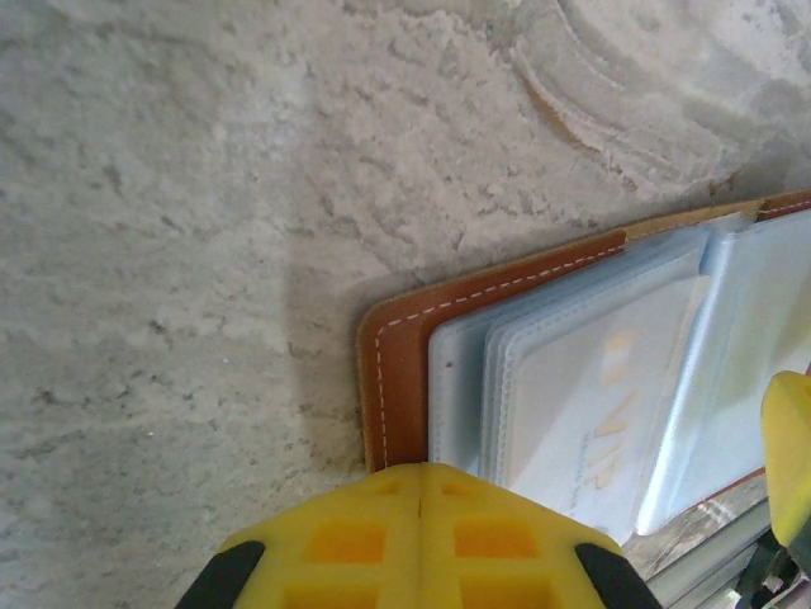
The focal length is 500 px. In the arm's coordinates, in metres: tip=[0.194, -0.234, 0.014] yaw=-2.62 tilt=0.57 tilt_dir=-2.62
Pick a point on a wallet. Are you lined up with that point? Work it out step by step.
Wallet: pixel (589, 373)
Spot straight below the gripper: (405, 477)
Error right in the picture ≈ 0.034 m
Error up in the picture ≈ 0.019 m
Picture right, in the arm's axes = (cos(yaw), sin(yaw)) = (cos(-2.62), sin(-2.62)) = (-0.867, -0.498)
Picture up, in the arm's axes = (-sin(yaw), cos(yaw)) = (0.498, -0.867)
Move = error right × picture right + error up × picture up = 0.034 × (-0.867, -0.498) + 0.019 × (0.498, -0.867) = (-0.020, -0.033) m
New position = tip + move = (0.194, -0.234) + (-0.020, -0.033) = (0.174, -0.267) m
Distance to move = √((-0.020)² + (-0.033)²) = 0.039 m
Lined up (within 0.02 m)? 0.039 ≥ 0.02, so no
